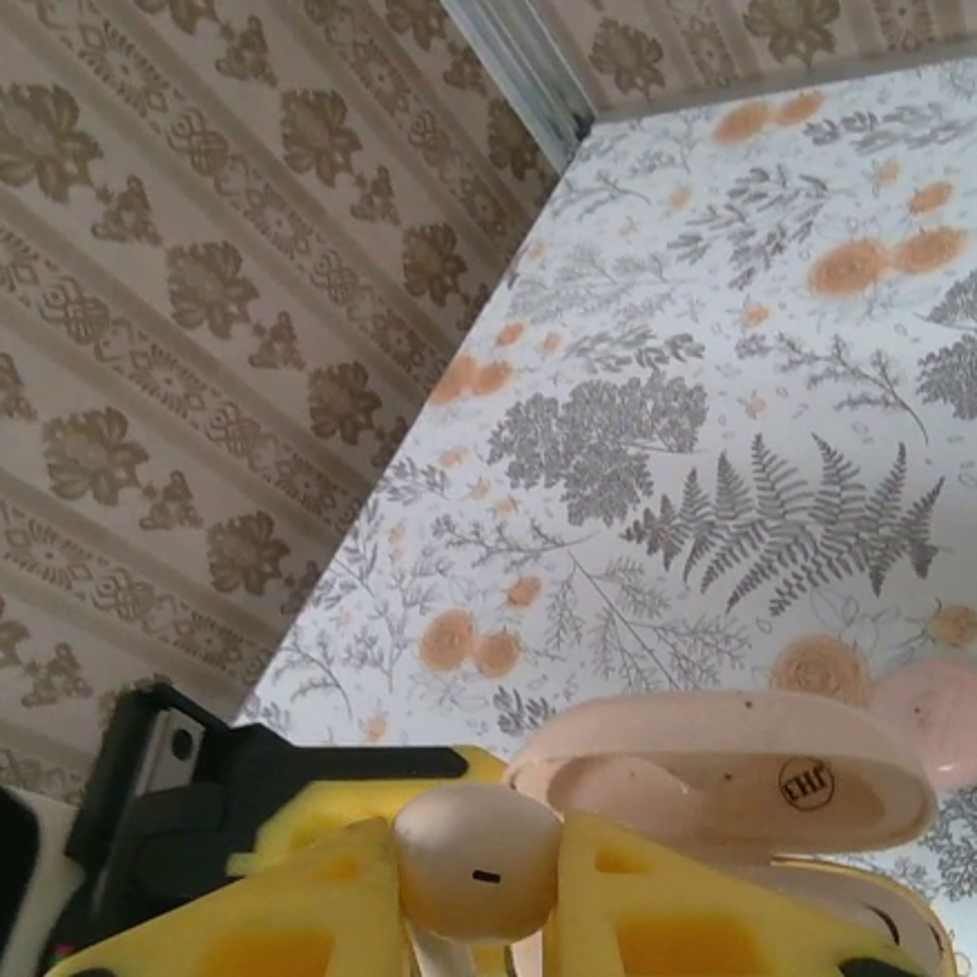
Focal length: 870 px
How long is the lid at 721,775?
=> 5.0 cm
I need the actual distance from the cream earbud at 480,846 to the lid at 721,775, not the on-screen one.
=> 4.4 cm
